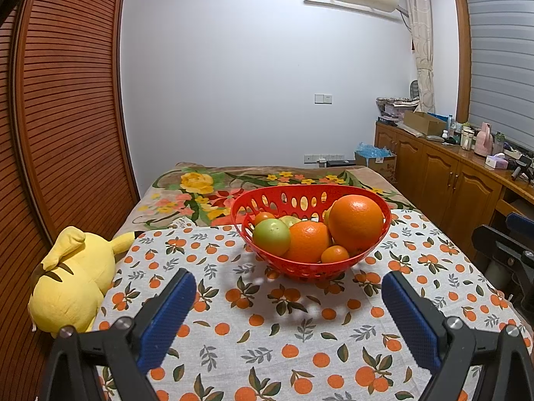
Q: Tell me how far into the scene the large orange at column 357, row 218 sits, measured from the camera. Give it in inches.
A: 11.9 in from the camera.
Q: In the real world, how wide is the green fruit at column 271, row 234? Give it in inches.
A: It's about 1.9 in across.
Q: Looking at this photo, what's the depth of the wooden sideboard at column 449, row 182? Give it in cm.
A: Roughly 136.2 cm from the viewpoint.
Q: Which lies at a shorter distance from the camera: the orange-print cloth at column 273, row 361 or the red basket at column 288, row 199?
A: The orange-print cloth, I think.
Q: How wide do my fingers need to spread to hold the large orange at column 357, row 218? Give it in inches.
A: Best guess: 3.0 in.
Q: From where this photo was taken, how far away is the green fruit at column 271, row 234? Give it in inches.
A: The green fruit at column 271, row 234 sits about 11.5 in away.
